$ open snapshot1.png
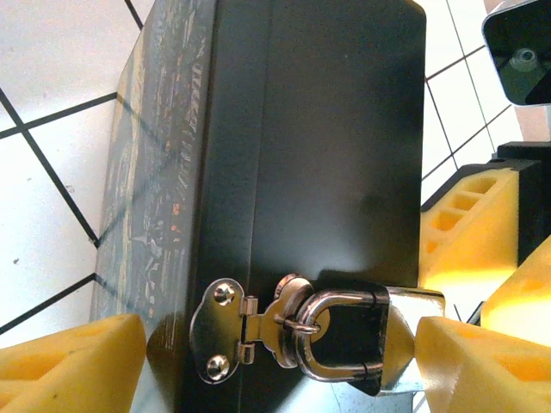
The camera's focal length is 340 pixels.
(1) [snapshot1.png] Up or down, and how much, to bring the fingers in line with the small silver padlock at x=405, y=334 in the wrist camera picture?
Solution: Estimate: 3 millimetres down.
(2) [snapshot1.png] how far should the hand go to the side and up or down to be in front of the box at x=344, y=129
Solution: Move 19 millimetres to the right and 48 millimetres up to align with the box at x=344, y=129.
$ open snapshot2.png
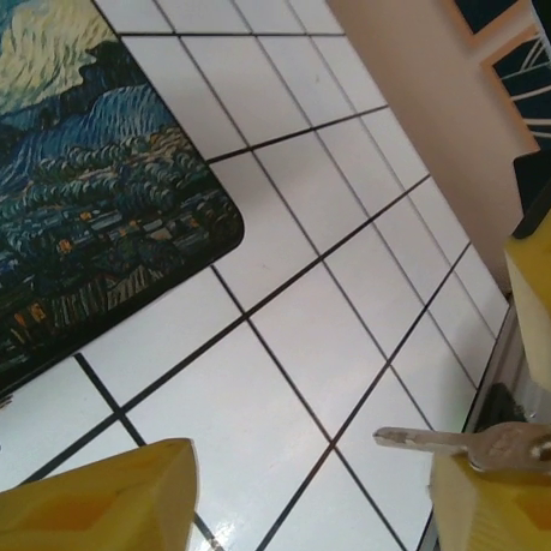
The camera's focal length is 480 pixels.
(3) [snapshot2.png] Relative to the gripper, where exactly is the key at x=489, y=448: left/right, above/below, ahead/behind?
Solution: Estimate: 29 millimetres to the right, 15 millimetres up and 10 millimetres back.
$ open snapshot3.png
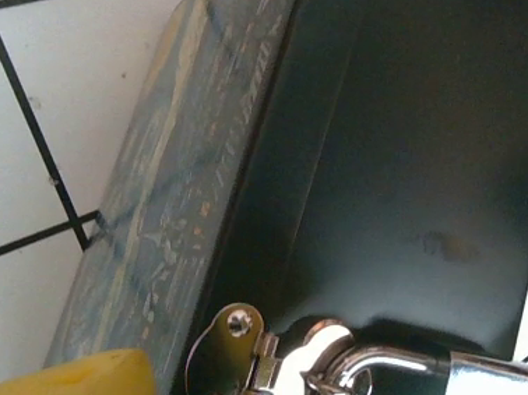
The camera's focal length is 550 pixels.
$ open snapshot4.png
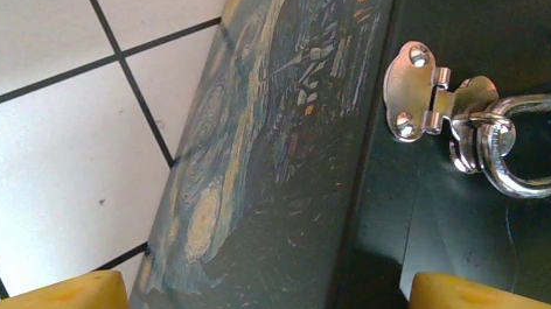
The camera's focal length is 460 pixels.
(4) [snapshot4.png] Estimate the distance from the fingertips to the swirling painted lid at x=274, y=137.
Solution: About 51 millimetres.
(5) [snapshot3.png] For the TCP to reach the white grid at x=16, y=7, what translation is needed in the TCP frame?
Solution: Head 148 millimetres to the left, 32 millimetres up and 179 millimetres forward.
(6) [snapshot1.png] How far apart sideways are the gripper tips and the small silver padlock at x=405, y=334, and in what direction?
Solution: That's 36 millimetres to the right.
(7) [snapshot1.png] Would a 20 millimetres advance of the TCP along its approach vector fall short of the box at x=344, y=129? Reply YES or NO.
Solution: YES.
